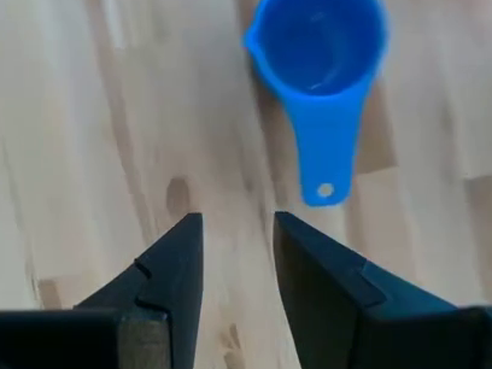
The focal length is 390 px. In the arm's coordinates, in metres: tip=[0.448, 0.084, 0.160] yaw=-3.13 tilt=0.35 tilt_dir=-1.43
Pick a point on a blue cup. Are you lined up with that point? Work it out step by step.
Blue cup: at (316, 46)
Spot straight below the gripper: (232, 186)
Gap right in the image ≈ 0.056 m
Gap up in the image ≈ 0.095 m
Image right, in the arm's axes = (cos(yaw), sin(yaw)) = (cos(-3.13), sin(-3.13)) = (-1.000, -0.012)
Image up, in the arm's axes = (-sin(yaw), cos(yaw)) = (0.012, -1.000)
Move = gap right · image right + gap up · image up = 0.056 · (-1.000, -0.012) + 0.095 · (0.012, -1.000) = (-0.055, -0.096) m
Target = tip + move = (0.448, 0.084) + (-0.055, -0.096) = (0.393, -0.012) m
Distance to move = √((-0.055)² + (-0.096)²) = 0.111 m
Lined up (within 0.02 m)? 0.111 ≥ 0.02, so no
